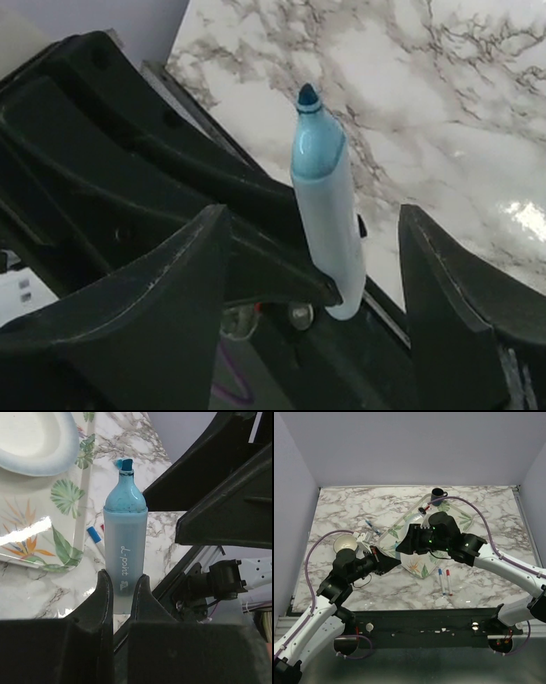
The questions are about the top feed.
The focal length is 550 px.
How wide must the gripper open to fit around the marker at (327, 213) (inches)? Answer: approx. 0.7 in
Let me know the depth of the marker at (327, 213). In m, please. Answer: approx. 0.163 m
